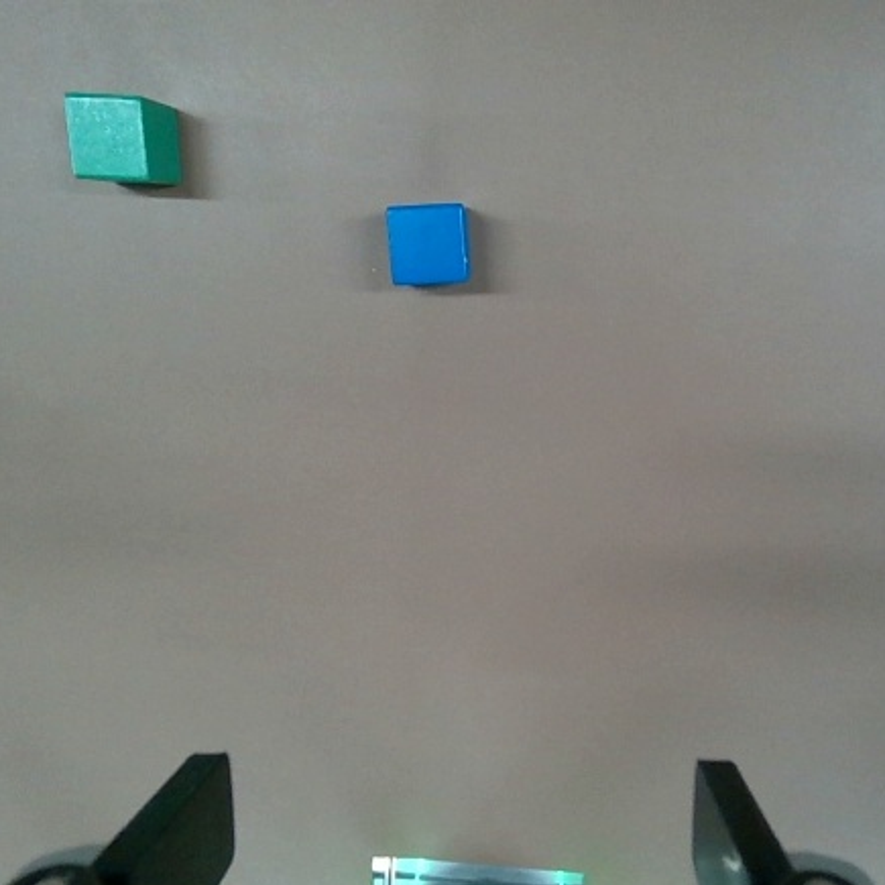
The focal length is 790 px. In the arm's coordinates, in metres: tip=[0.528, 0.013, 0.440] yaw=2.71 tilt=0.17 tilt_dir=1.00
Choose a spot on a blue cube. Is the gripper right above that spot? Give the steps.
Blue cube: pixel (426, 232)
Where the gripper would land: (515, 405)
Offset right in the image ~ -0.053 m
Offset up in the image ~ 0.122 m
Image right, in the arm's axes = (cos(yaw), sin(yaw)) = (cos(2.71), sin(2.71)) = (-0.908, 0.418)
Image up, in the arm's axes = (-sin(yaw), cos(yaw)) = (-0.418, -0.908)
Move = offset right * image right + offset up * image up = -0.053 * (-0.908, 0.418) + 0.122 * (-0.418, -0.908) = (-0.003, -0.133) m
Target = tip + move = (0.528, 0.013) + (-0.003, -0.133) = (0.525, -0.120) m
Distance to move = sqrt((-0.003)**2 + (-0.133)**2) = 0.133 m
Lined up (within 0.02 m)? 0.133 >= 0.02, so no
